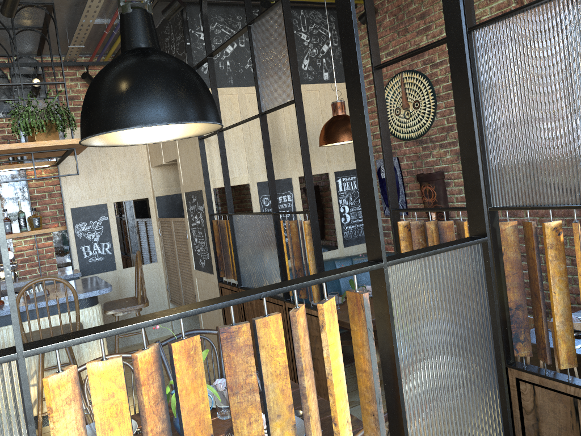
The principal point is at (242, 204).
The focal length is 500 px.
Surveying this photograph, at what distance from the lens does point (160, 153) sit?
17.7ft

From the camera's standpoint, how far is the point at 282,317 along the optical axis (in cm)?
343

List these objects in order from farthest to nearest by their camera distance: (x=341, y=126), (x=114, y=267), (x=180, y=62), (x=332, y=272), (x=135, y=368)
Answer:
(x=114, y=267) > (x=341, y=126) > (x=180, y=62) > (x=332, y=272) > (x=135, y=368)

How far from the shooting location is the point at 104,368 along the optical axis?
840mm

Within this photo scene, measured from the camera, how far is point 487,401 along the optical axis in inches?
48.5

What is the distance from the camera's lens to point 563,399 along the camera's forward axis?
5.60 ft

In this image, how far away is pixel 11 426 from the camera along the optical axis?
0.77 meters

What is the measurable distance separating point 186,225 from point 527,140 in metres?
3.62

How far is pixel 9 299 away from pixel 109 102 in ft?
3.25

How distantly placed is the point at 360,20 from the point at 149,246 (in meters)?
3.33

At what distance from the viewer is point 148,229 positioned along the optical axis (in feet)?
19.2

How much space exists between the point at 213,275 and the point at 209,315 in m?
0.49

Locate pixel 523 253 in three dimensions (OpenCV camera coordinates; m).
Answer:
(2.08, 0.36, 3.69)

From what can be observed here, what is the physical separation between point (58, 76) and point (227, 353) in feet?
17.2

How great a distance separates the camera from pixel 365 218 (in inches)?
43.8

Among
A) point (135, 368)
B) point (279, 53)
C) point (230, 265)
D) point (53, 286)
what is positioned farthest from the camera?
point (53, 286)

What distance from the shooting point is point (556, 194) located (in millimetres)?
1643

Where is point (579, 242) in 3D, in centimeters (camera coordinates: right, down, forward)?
(106, 12, 158)

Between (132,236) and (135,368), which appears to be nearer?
(135,368)

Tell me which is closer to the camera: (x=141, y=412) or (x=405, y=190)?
(x=141, y=412)

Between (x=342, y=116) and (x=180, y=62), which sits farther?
(x=342, y=116)

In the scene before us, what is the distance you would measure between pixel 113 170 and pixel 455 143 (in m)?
3.60

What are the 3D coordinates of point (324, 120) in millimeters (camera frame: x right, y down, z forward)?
(799, -838, 4932)
